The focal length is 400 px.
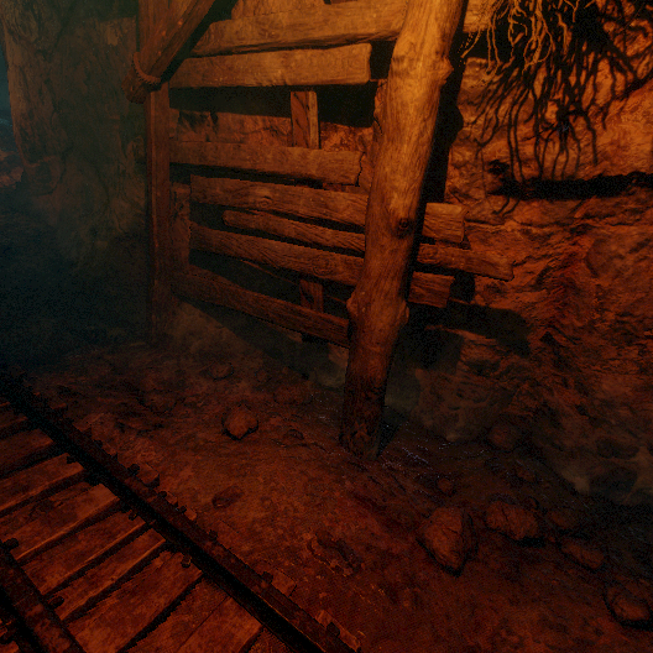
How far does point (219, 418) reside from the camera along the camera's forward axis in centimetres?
349

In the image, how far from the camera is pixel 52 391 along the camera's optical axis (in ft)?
11.6

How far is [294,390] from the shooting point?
3928 mm

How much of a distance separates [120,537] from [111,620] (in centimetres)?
46

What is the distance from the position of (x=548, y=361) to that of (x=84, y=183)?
20.1ft

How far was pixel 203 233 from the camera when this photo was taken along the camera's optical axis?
3908mm

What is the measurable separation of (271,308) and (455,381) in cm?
183

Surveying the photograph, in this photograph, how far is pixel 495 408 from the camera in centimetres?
371

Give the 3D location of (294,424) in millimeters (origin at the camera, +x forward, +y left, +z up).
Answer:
(3472, 283, -842)

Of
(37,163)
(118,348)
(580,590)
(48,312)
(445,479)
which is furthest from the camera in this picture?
(37,163)

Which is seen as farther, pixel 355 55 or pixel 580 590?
pixel 355 55

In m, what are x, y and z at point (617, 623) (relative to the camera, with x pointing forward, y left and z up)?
(2.30, -1.56, -1.59)

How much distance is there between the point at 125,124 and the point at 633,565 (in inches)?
241

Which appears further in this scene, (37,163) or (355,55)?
(37,163)

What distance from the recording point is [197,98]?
3914 millimetres

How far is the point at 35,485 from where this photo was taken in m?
2.48

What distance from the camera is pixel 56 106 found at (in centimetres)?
502

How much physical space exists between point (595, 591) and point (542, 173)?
8.61 ft

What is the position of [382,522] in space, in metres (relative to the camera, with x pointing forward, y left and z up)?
(2.66, -0.36, -1.26)

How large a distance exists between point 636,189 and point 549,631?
101 inches

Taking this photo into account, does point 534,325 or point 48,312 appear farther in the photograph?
point 48,312

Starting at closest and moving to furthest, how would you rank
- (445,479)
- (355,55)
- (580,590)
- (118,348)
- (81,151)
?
(580,590) < (355,55) < (445,479) < (118,348) < (81,151)

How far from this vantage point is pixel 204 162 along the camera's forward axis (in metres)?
3.66
